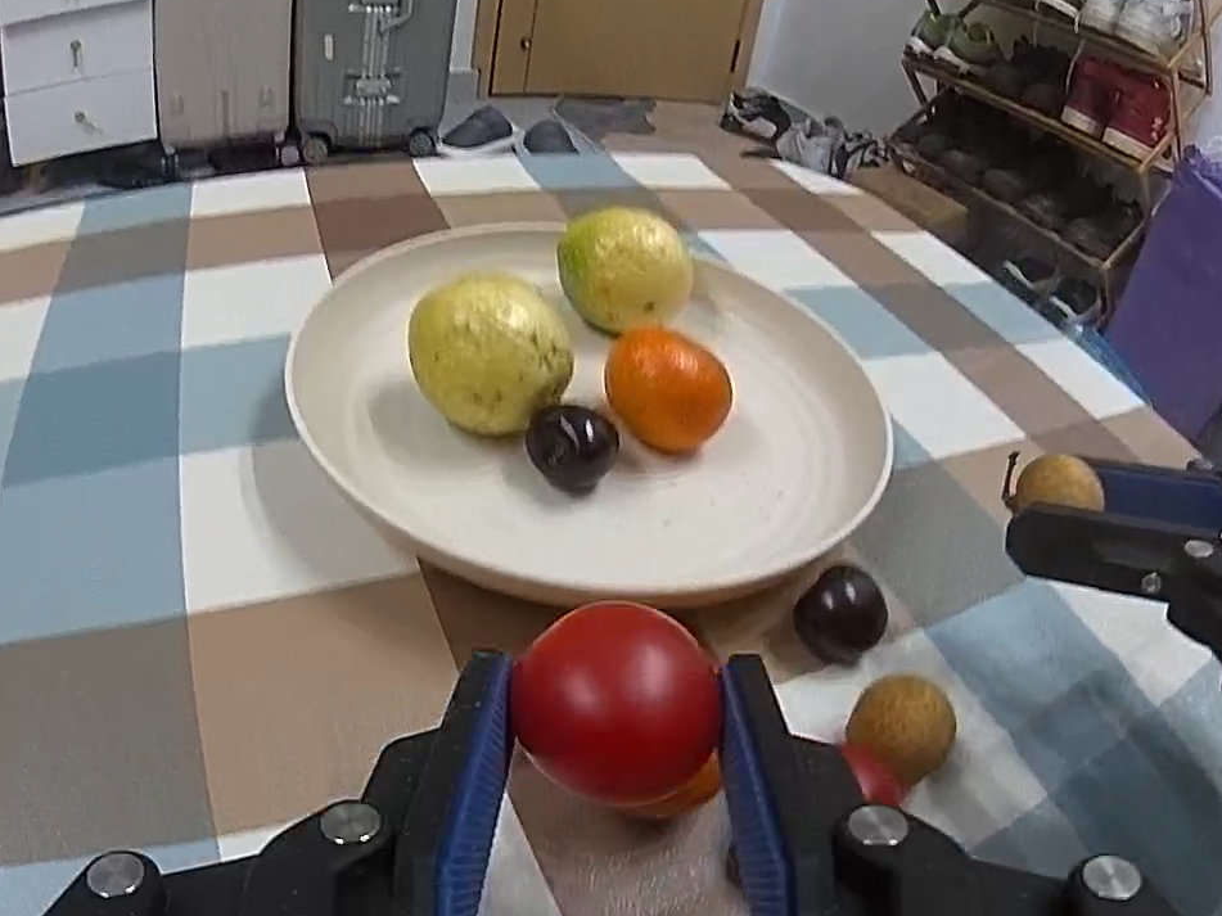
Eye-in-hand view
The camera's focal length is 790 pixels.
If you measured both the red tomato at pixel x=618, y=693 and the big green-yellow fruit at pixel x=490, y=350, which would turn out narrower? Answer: the red tomato
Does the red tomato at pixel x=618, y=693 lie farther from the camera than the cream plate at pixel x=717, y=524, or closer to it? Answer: closer
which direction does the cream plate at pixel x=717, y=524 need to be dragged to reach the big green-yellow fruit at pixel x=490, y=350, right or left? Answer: left
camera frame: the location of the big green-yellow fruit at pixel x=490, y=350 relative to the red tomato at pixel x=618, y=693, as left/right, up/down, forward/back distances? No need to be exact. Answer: left: 4 cm, up: 7 cm, forward: 14 cm
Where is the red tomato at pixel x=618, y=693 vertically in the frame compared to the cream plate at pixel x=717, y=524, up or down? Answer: down
